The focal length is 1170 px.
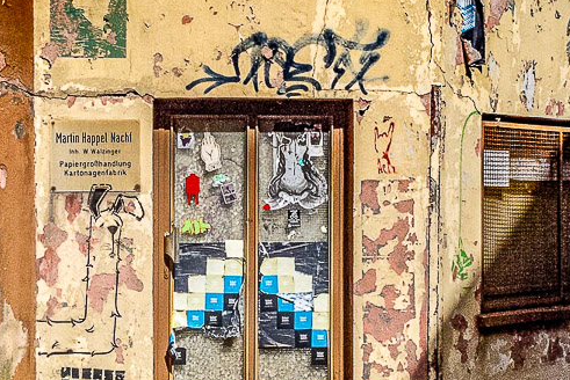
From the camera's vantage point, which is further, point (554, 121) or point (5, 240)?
point (554, 121)

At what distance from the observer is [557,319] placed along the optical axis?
8.90m

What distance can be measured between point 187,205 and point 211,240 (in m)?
0.29

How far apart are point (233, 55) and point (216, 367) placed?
210 centimetres

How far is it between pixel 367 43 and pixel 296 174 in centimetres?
101

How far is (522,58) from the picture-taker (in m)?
8.67

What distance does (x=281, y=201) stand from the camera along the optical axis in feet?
26.1

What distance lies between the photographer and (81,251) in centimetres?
772

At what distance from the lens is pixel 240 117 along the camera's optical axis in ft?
25.9

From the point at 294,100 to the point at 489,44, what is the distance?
1.53 meters

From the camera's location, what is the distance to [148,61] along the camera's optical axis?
774 centimetres

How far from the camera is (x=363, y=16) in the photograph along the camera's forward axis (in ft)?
26.0

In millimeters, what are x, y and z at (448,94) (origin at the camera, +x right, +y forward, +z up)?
(1129, 8101, 661)

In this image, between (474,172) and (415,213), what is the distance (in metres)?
0.65

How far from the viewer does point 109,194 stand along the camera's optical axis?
25.5 feet

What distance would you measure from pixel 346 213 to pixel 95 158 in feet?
5.69

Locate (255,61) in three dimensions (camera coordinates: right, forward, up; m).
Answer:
(-0.20, 7.86, 0.86)

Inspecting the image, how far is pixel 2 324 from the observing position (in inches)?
299

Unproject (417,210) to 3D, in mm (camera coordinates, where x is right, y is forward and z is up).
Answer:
(898, 8000, -137)
